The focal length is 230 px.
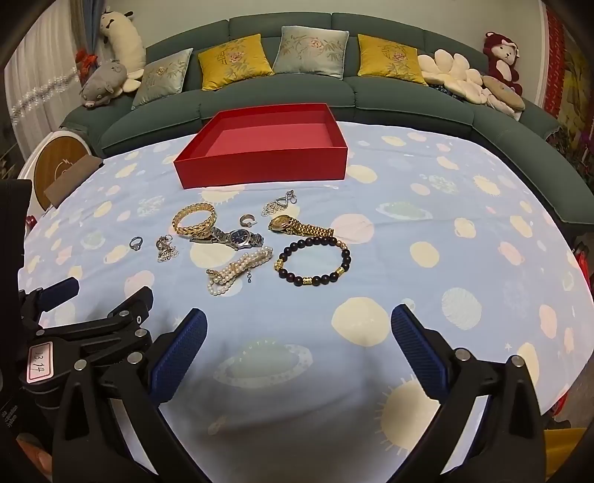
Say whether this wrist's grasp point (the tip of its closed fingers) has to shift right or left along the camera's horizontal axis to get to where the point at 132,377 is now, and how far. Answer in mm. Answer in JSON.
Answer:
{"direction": "left", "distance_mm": 56}

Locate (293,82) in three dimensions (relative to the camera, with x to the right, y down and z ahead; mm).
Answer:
(-16, -749, 896)

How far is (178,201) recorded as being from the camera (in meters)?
0.29

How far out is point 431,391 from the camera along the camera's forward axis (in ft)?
0.20

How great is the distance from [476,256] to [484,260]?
0.01 metres

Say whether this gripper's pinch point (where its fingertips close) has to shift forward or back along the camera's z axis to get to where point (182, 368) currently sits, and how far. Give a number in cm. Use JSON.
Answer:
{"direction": "back", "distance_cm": 5.3}

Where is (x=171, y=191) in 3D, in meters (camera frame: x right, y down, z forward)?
(-0.195, -0.077, 0.310)

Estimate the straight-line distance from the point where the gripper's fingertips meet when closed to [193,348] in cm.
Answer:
6.4

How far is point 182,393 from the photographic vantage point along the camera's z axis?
131 mm

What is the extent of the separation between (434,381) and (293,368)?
0.11 m

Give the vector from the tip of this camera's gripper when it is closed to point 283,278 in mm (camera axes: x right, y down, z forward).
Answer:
(-13, -3, 74)

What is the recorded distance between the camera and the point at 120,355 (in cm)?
7.8

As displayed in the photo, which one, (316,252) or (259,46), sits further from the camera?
(259,46)

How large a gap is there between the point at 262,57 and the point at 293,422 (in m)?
1.54

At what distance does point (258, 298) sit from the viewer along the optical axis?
19.1cm

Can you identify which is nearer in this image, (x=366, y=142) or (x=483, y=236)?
(x=483, y=236)

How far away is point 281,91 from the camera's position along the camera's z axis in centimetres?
85.2

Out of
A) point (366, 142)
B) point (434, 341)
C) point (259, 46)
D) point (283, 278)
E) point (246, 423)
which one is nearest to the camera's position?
point (434, 341)

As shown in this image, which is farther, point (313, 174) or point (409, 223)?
point (313, 174)

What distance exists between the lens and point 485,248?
0.692 feet

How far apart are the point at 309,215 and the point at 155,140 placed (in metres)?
1.09

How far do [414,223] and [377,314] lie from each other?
0.13 m

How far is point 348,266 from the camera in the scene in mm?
205

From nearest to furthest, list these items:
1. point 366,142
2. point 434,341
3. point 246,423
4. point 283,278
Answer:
1. point 434,341
2. point 246,423
3. point 283,278
4. point 366,142

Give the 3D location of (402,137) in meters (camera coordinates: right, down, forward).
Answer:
(0.227, -0.223, 0.417)

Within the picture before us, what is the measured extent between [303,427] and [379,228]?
20.5cm

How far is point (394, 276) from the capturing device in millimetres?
198
